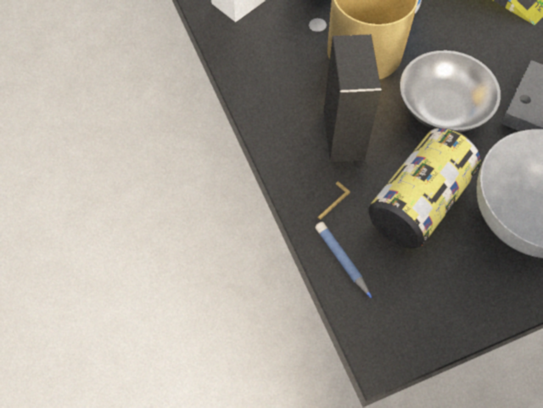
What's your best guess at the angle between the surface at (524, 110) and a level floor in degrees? Approximately 0°.
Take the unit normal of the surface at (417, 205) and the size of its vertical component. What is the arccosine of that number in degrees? Approximately 17°.
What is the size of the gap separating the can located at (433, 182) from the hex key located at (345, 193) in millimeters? Approximately 40 mm.
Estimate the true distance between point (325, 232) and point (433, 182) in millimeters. Approximately 122 mm.
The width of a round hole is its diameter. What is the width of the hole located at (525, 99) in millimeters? Approximately 13 mm.
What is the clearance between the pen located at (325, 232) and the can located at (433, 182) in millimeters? Approximately 41 mm.
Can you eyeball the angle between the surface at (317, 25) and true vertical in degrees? Approximately 90°.
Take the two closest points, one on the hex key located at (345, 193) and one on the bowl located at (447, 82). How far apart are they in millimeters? Approximately 114 mm.
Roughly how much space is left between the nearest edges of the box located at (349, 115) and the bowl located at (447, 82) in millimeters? Approximately 46 mm.
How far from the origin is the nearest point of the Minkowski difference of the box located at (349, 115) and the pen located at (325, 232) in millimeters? Approximately 80 mm.
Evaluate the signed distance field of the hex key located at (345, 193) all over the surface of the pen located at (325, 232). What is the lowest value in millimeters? Approximately 7 mm.
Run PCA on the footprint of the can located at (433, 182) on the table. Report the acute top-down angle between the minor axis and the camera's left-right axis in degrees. Approximately 38°.
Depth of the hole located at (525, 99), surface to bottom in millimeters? Approximately 10 mm.
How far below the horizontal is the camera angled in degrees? Approximately 62°.
